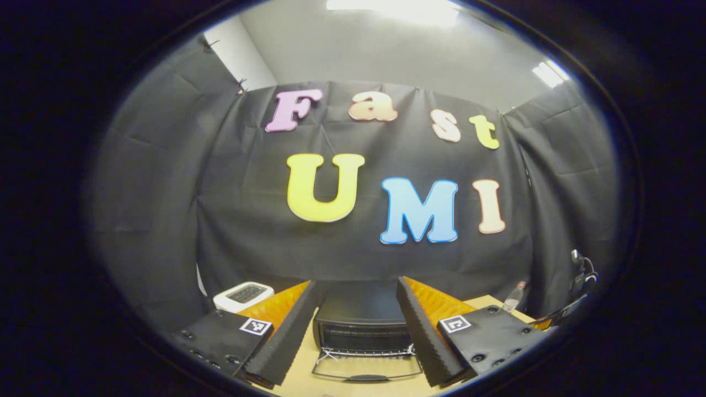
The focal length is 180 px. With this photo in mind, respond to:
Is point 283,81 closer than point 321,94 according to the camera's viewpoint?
No

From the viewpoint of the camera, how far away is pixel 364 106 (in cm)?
80.7

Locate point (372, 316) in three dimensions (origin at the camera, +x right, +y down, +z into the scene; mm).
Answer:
(45, 327, 356)

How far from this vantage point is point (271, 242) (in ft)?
2.23

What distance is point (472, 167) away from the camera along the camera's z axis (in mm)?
766

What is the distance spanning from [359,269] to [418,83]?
224.4cm

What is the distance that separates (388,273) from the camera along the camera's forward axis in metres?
0.69

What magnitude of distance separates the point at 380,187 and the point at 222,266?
870 millimetres

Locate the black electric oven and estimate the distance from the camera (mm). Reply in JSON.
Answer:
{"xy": [361, 326], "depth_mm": 316}

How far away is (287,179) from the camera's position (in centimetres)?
73.8

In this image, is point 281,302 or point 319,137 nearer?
point 281,302

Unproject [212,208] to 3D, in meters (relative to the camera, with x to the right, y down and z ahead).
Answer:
(-0.683, 0.035, 0.649)

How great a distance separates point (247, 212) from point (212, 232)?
24.0 cm

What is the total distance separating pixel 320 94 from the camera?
817 mm

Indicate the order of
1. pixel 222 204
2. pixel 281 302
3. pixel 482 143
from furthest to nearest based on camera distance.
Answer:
pixel 482 143 → pixel 222 204 → pixel 281 302

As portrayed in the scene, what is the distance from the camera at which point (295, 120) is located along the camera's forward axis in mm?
796

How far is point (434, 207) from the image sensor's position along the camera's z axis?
729 mm

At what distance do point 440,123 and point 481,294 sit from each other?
1.08 meters
